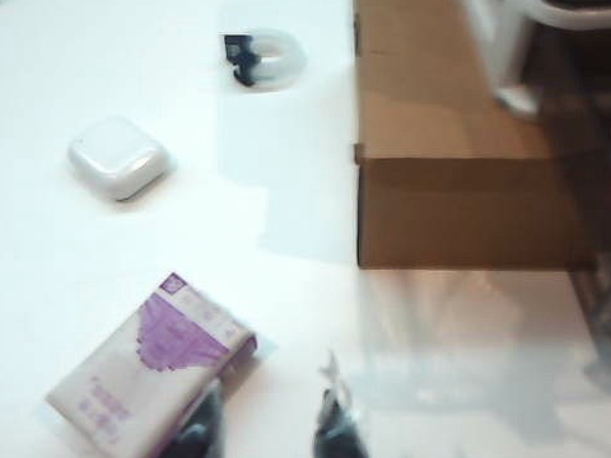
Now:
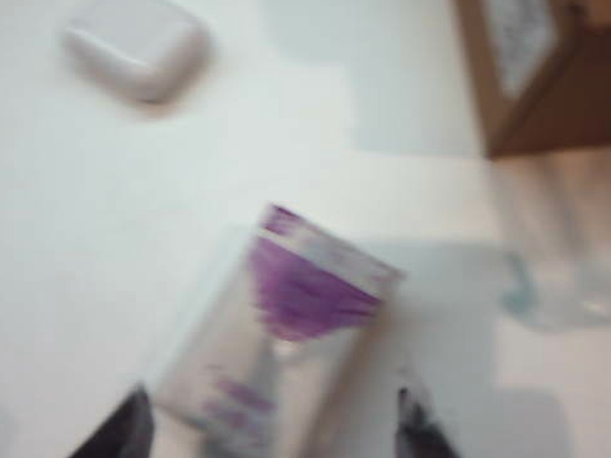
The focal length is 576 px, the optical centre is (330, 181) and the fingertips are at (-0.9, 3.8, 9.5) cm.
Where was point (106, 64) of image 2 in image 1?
[90, 173]
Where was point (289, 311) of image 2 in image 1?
[158, 347]
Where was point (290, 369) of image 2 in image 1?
[148, 389]
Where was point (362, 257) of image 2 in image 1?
[227, 318]
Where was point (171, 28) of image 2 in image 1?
[140, 151]
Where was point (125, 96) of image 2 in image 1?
[104, 195]
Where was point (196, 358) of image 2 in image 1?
[87, 371]
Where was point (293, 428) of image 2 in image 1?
[140, 433]
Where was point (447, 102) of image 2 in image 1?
[337, 222]
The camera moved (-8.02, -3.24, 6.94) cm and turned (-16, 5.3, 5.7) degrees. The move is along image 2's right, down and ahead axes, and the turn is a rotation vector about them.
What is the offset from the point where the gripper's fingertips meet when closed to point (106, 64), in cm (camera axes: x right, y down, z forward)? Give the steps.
In image 1: (90, 173)
Lens distortion: small
Without the rotation = (90, 173) rotated by (16, -5.3, -5.7) degrees = (6, 33)
Disparity in x = 6 - 106 = -100 px
Pixels from centre = 6 - 330 = -324 px
Depth = (focal length * move right - pixels from centre * move ahead) / disparity = (576 * (-8.02) - (-324) * 6.94) / (-100) = (-4619.52 - (-2248.56)) / (-100) = -2370.96 / (-100) = 23.7 cm
Right of the camera = (x - centre x) * depth / focal length = (106 - 330) * 23.7 / 576 = -9.2 cm
Down from the camera = (y - centre y) * depth / focal length = (64 - 181) * 23.7 / 576 = -4.8 cm
Offset = (right, down, depth) - fingertips = (-9.2, -4.8, 23.7) - (-0.9, 3.8, 9.5) = (-8.3, -8.6, 14.2) cm
Between the fingers? no
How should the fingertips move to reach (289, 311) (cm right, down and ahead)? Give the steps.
In image 1: (158, 347)
Lens distortion: small
Without the rotation = (158, 347) rotated by (16, -5.3, -5.7) degrees = (116, 203)
Disparity in x = 116 - 289 = -173 px
Pixels from centre = 116 - 330 = -214 px
Depth = (focal length * move right - pixels from centre * move ahead) / disparity = (576 * (-8.02) - (-214) * 6.94) / (-173) = (-4619.52 - (-1485.16)) / (-173) = -3134.36 / (-173) = 18.1 cm
Right of the camera = (x - centre x) * depth / focal length = (289 - 330) * 18.1 / 576 = -1.3 cm
Down from the camera = (y - centre y) * depth / focal length = (311 - 181) * 18.1 / 576 = 4.1 cm
Offset = (right, down, depth) - fingertips = (-1.3, 4.1, 18.1) - (-0.9, 3.8, 9.5) = (-0.4, 0.3, 8.6) cm
Between the fingers? no
